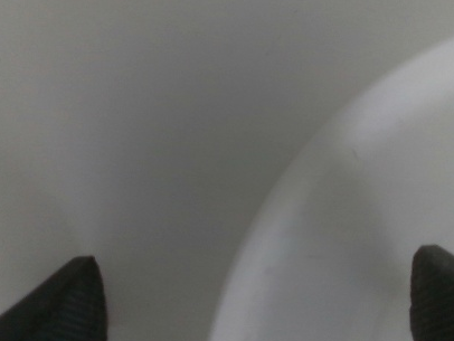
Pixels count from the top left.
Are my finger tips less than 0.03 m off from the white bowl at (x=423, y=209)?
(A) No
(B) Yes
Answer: (A) No
